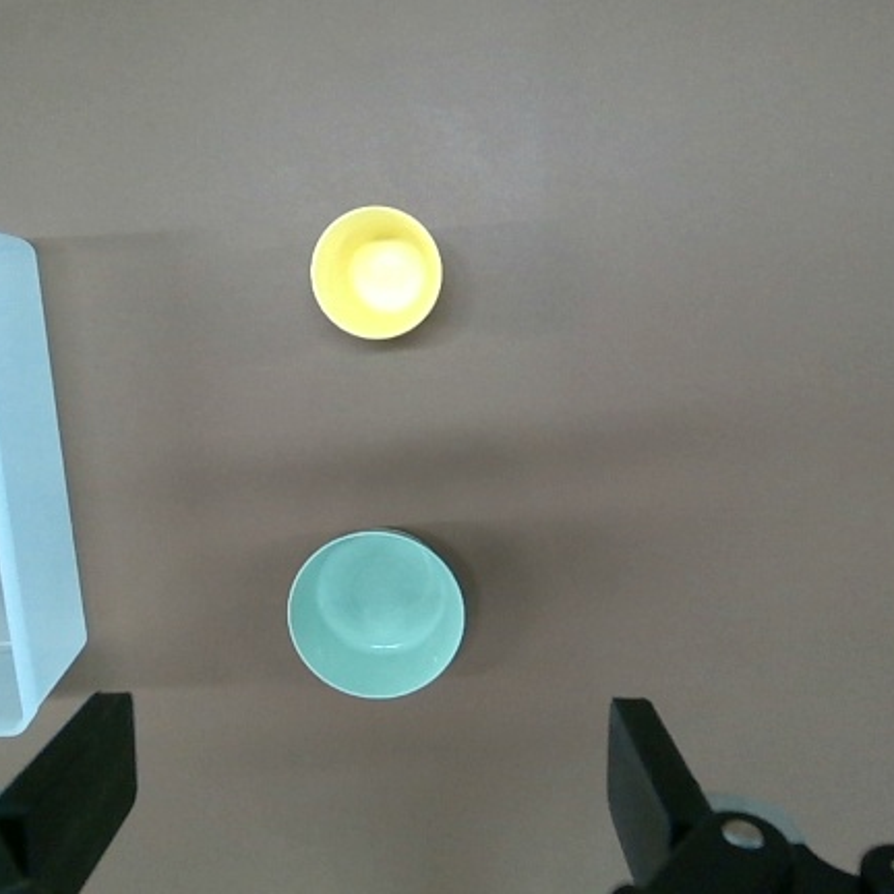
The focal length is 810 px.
1. Quick check: the pale green bowl @ (375,613) wider than 200 mm?
no
2. Along the viewing direction, how far away is the pale green bowl @ (375,613)?
Estimated at 599 mm.
